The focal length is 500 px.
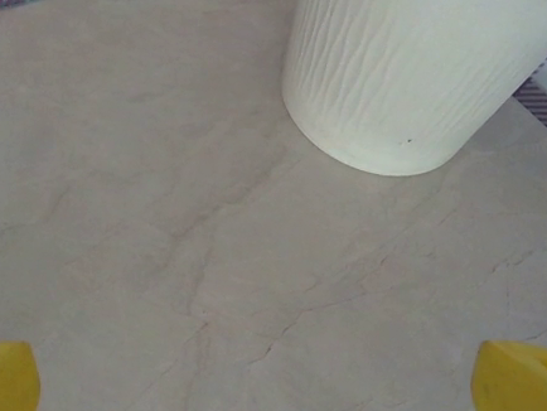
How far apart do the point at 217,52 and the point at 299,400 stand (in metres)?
0.380

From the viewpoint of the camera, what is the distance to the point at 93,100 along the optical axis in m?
0.492

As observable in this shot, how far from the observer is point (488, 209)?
526 millimetres

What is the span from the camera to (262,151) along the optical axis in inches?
19.80

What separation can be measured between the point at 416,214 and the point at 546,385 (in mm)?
440

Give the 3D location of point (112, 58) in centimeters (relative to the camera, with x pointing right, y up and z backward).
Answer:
(-17.6, 16.1, -52.6)

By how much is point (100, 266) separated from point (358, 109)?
262mm

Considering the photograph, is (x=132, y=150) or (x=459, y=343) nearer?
(x=459, y=343)

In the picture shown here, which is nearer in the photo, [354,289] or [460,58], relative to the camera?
[460,58]

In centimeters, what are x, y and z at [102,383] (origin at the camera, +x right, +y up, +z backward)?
(-12.6, -13.1, -36.4)

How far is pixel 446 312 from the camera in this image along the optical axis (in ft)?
1.488

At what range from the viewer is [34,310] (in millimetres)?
378

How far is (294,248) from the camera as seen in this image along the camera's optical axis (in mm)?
454

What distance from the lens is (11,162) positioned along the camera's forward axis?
1.435 ft

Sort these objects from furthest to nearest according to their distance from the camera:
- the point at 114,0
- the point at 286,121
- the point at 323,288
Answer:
1. the point at 114,0
2. the point at 286,121
3. the point at 323,288

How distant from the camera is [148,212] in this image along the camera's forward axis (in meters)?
0.441

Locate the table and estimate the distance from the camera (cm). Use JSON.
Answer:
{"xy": [107, 230], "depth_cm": 42.4}

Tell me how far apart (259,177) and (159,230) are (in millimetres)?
112
